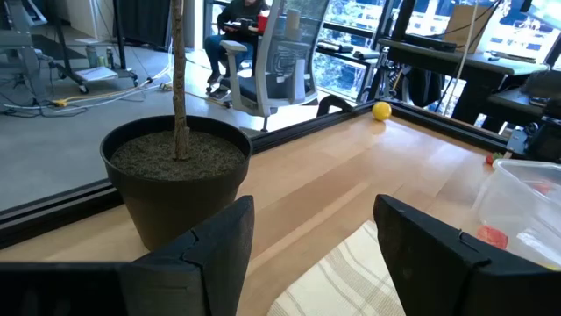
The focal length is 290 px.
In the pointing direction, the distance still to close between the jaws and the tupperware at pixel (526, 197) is 0.183 meters.
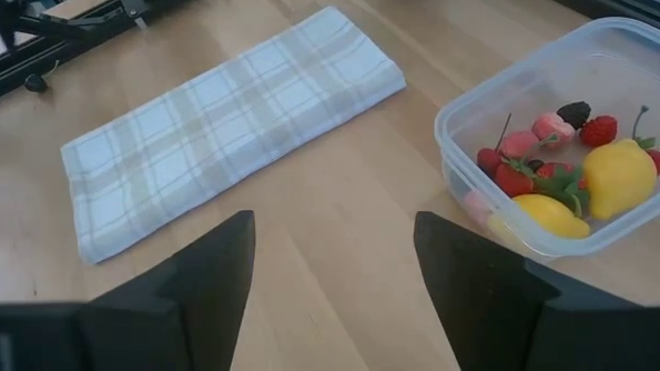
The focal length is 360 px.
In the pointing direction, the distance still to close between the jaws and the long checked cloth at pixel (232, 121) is 0.278 meters.
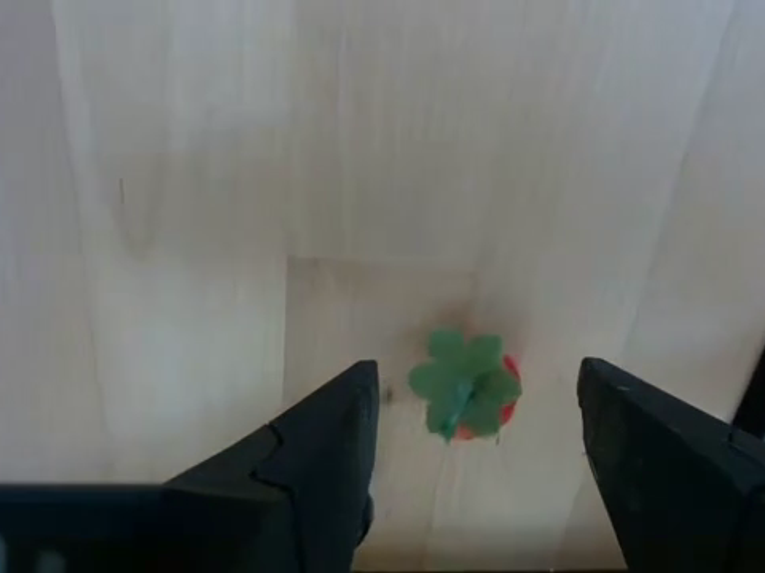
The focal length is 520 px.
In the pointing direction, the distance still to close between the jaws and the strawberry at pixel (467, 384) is 0.017 meters.
